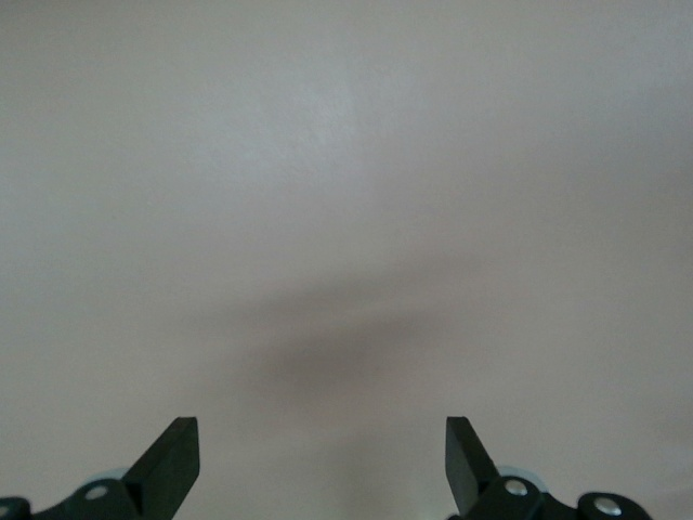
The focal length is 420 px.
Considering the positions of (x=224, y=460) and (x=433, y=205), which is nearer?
(x=433, y=205)

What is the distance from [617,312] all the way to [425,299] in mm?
273

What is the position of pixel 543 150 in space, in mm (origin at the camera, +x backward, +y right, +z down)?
(-530, 245, -146)

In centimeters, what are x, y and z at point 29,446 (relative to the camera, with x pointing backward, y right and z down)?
(-55.5, -42.6, 24.2)

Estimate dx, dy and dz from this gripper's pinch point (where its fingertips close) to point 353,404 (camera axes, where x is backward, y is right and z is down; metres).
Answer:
(-0.410, 0.015, 0.129)

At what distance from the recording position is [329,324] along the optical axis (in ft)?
1.814

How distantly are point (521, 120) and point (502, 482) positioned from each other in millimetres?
508

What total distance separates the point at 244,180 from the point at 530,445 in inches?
21.32

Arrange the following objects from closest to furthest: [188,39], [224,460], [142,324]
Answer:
1. [188,39]
2. [142,324]
3. [224,460]

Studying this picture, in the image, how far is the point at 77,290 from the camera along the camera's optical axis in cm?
52.3

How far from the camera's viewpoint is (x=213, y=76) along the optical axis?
489mm

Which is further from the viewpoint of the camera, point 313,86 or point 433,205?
point 433,205

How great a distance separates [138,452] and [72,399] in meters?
0.112

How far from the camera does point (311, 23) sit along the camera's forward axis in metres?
0.485

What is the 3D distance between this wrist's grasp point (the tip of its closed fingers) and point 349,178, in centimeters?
39.5

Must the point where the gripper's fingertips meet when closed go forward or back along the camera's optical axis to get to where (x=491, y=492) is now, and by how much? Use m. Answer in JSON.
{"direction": "back", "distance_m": 0.061}

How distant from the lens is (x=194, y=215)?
20.36 inches

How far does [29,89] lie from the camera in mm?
478

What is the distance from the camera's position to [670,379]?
60.0 centimetres

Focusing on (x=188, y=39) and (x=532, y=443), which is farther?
(x=532, y=443)

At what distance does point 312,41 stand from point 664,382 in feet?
2.192

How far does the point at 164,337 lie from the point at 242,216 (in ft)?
0.620

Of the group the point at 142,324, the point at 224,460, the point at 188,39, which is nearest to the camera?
the point at 188,39

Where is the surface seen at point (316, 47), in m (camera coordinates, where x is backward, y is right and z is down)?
(-0.490, -0.039, -0.256)

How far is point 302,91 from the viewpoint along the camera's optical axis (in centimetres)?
49.8

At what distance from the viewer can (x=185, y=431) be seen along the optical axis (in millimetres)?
139

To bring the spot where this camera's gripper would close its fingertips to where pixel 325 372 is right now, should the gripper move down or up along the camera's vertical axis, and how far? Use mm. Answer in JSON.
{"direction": "down", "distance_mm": 82}
